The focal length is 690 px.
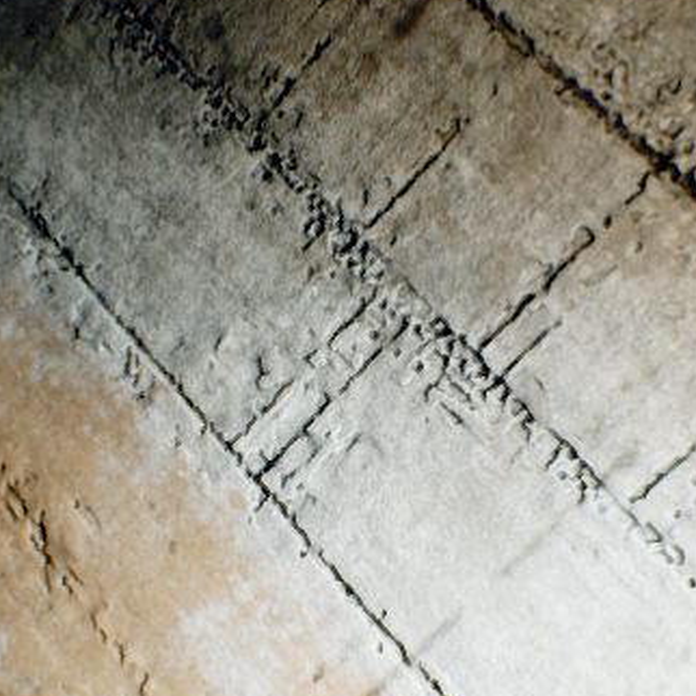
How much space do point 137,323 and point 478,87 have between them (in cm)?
60

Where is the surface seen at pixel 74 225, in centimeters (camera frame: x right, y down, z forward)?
(-44, -18, 116)

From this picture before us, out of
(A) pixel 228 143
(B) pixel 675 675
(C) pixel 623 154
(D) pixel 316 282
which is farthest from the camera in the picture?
(A) pixel 228 143

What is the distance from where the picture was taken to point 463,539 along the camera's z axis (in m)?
0.90

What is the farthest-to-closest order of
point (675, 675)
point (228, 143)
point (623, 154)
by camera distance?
point (228, 143) → point (623, 154) → point (675, 675)

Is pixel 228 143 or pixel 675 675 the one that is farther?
pixel 228 143

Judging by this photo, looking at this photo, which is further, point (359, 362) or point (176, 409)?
point (176, 409)

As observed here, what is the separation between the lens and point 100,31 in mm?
1206

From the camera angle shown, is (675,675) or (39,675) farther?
(39,675)

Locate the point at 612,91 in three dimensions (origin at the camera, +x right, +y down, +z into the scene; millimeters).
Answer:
(337, -315, 931)

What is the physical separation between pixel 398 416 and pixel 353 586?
25 centimetres

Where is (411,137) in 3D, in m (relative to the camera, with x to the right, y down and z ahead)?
(0.09, -0.28, 1.02)

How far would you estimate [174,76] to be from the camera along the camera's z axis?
1.15m

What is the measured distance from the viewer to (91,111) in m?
1.19

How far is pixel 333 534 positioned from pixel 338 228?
0.44 meters

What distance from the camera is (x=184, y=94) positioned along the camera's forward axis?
3.74ft

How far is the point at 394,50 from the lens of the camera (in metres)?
1.04

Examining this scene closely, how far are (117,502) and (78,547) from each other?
99 mm

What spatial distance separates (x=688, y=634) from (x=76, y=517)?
35.0 inches

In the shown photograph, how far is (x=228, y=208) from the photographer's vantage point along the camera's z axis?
1.08 meters

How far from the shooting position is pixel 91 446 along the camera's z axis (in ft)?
3.54

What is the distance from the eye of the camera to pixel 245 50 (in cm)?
112

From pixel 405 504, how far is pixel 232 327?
1.21 feet
